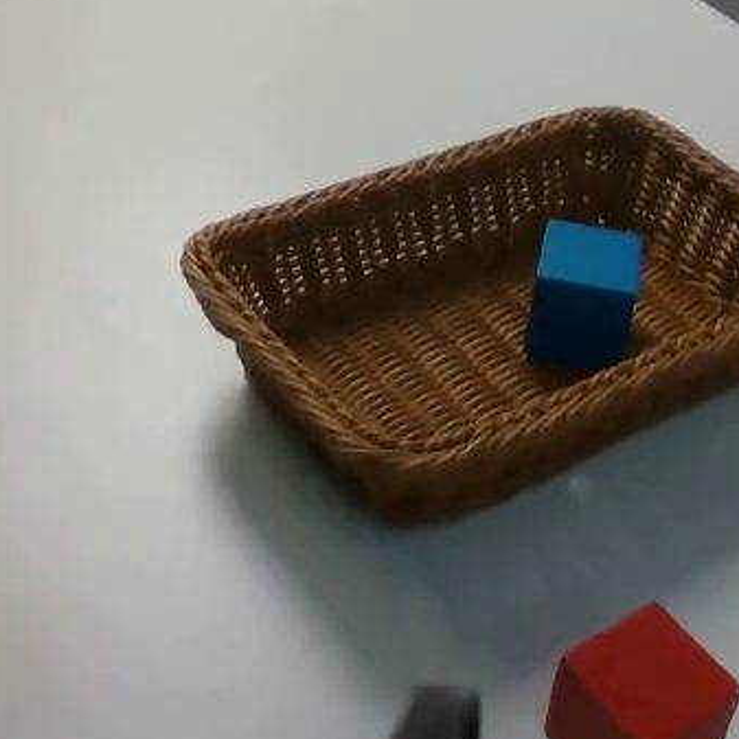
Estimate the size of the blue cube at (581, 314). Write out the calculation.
Actual size ≈ 7.0 cm
Edges: (573, 366), (596, 228)
Size in the image = sqrt((596 - 573)^2 + (366 - 228)^2) = 140 px
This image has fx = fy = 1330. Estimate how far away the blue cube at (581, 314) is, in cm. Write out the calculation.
Distance = focal length * actual size / size in the image = 1330 * 7.0 / 140 = 66.5 cm
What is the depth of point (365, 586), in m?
0.569
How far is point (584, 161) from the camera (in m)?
0.758
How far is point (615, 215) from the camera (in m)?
0.775
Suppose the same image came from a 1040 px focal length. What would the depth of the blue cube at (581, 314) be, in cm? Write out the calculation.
Distance = focal length * actual size / size in the image = 1040 * 7.0 / 140 = 52.0 cm
